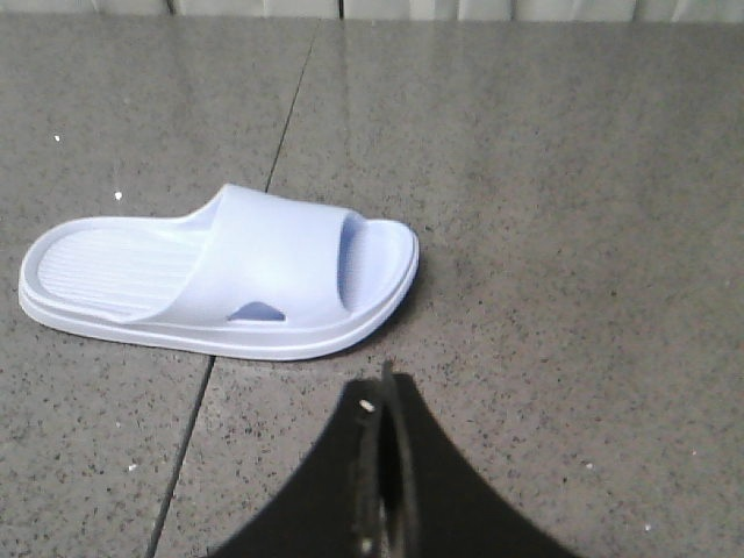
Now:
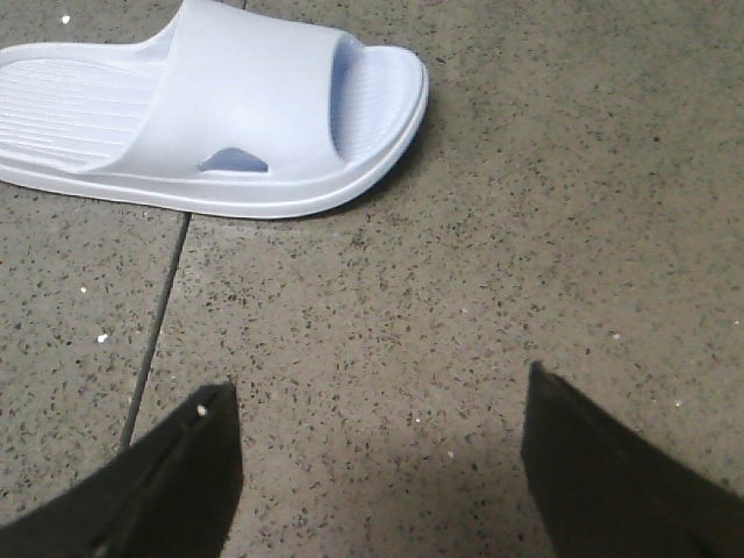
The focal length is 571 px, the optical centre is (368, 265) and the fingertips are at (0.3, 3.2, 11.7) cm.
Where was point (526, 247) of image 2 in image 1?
[506, 385]
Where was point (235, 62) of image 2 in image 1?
[263, 234]
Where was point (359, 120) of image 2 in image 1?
[362, 277]
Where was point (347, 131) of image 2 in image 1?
[351, 287]
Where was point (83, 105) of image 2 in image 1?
[132, 266]
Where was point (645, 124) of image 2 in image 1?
[603, 281]
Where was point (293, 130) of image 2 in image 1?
[307, 286]
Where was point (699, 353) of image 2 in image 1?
[663, 482]
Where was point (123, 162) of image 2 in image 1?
[165, 313]
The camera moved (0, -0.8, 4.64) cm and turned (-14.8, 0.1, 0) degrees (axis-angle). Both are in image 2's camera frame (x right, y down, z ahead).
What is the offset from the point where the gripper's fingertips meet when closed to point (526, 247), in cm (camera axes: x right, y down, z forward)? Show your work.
Match in image 1: (506, 385)
Lens distortion: small
With the camera's turn undone = (506, 385) rotated by (14.8, -0.1, 0) degrees = (502, 236)
Shift in x = 502 − 526 = -24 px
Pixels from centre = 502 − 368 = 134 px
Depth = (focal length × move right − pixels from centre × move ahead) / shift = (571 × 0 − 134 × 4.64) / (-24) = (0 − 621.76) / (-24) = -621.76 / (-24) = 25.9 cm
Right of the camera = (x − centre x) × depth / focal length = (526 − 368) × 25.9 / 571 = 7.2 cm
Down from the camera = (y − centre y) × depth / focal length = (247 − 265) × 25.9 / 571 = -0.8 cm
Offset = (right, down, depth) − fingertips = (7.2, -0.8, 25.9) − (0.3, 3.2, 11.7) = (6.9, -4.0, 14.2) cm
Between the fingers? no
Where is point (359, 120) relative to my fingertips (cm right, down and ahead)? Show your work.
Match in image 1: (362, 277)
Lens distortion: small
With the camera's turn undone = (362, 277) rotated by (14.8, -0.1, 0) degrees = (361, 127)
Shift in y = 127 − 120 = 7 px, too small to triangulate
Depth by eye ≈ 28.4 cm
Right of the camera = (x − centre x) × depth / focal length = (359 − 368) × 28.4 / 571 = -0.4 cm
Down from the camera = (y − centre y) × depth / focal length = (120 − 265) × 28.4 / 571 = -7.2 cm
Offset = (right, down, depth) − fingertips = (-0.4, -7.2, 28.4) − (0.3, 3.2, 11.7) = (-0.7, -10.4, 16.7) cm
Between the fingers? no
